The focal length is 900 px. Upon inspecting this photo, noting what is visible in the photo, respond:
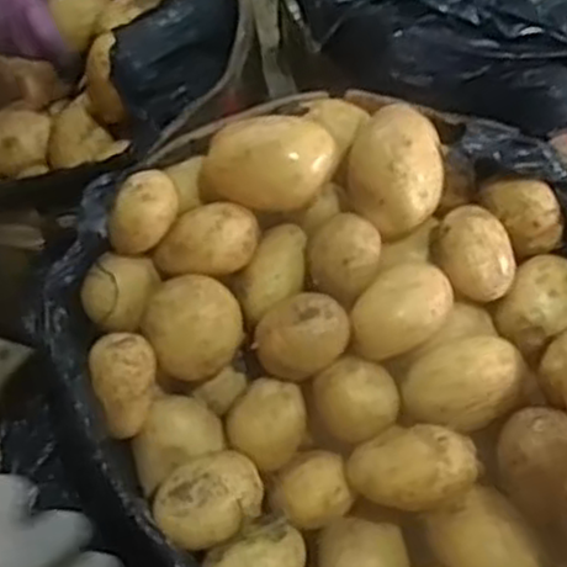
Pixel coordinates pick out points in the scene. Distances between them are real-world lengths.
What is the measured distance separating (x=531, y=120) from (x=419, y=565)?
1.191ft

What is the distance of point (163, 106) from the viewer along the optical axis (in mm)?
802

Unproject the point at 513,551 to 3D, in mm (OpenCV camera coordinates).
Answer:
(148, 173, 588)

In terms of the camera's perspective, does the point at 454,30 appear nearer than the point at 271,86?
Yes

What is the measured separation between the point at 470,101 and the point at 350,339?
0.845ft

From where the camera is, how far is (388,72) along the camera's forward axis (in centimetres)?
73.2

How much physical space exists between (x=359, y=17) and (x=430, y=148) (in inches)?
5.72

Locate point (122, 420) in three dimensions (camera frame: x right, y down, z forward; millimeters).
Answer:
(-112, 96, 620)

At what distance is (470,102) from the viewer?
0.767m

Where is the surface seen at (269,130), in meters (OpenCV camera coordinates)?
(-0.010, -0.110, 0.650)

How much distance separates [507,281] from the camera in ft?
2.192

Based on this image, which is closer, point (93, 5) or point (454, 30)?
point (454, 30)

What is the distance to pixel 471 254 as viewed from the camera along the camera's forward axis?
0.658 m

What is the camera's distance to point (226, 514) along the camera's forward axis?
602 millimetres

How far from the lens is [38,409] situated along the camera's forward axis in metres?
0.654

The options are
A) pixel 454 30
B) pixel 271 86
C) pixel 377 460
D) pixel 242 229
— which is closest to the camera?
pixel 377 460

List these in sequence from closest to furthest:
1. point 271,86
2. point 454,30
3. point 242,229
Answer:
point 242,229 < point 454,30 < point 271,86

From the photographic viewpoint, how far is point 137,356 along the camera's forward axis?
619mm

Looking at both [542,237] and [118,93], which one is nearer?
[542,237]

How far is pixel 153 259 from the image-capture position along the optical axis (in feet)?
2.205

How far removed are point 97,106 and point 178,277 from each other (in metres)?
0.228

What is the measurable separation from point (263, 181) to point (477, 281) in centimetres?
17.1

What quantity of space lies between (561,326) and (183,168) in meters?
0.308
